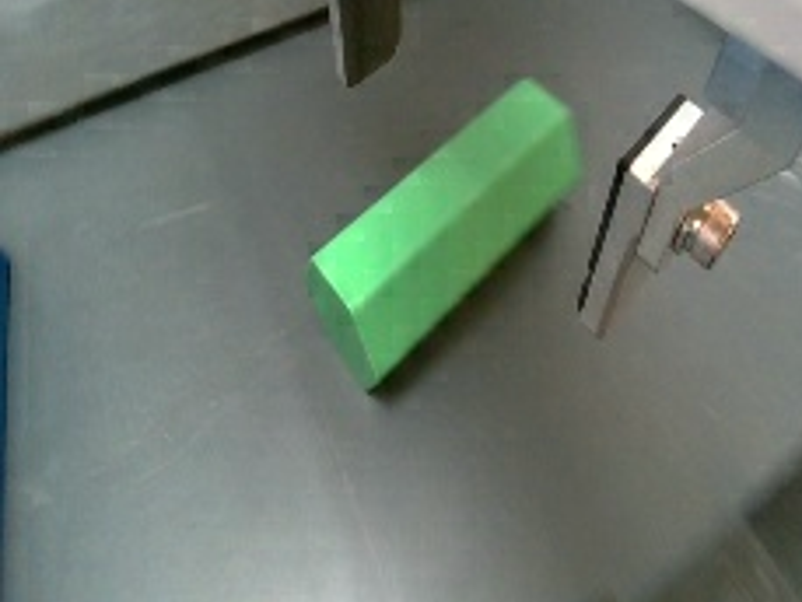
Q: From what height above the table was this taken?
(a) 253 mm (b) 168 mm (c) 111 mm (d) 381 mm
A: b
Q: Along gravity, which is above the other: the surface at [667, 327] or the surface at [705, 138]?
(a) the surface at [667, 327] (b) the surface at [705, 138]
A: b
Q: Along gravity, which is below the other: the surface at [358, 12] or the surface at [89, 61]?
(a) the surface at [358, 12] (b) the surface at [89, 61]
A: b
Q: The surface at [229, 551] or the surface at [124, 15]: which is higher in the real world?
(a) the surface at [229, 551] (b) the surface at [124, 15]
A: b
